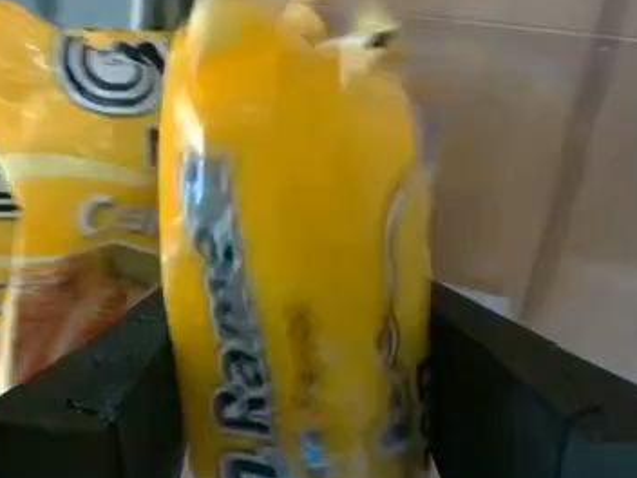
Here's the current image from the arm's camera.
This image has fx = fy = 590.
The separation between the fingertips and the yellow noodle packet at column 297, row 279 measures 36 mm.
